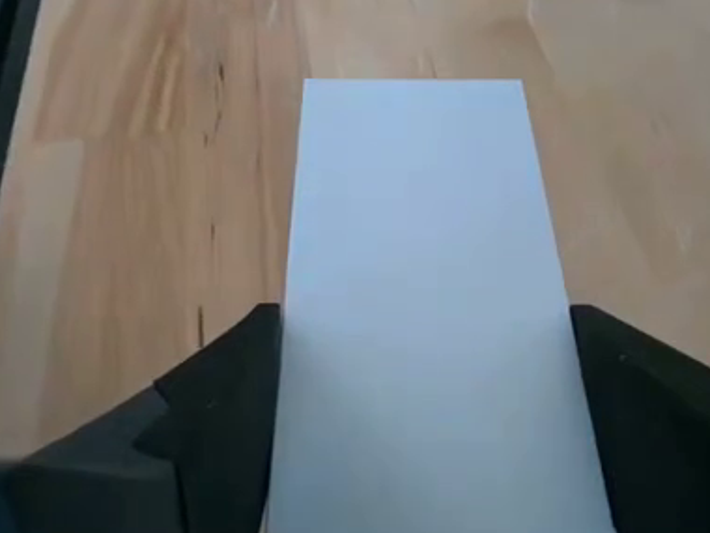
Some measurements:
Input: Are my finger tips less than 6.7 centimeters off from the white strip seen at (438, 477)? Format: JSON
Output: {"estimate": true}
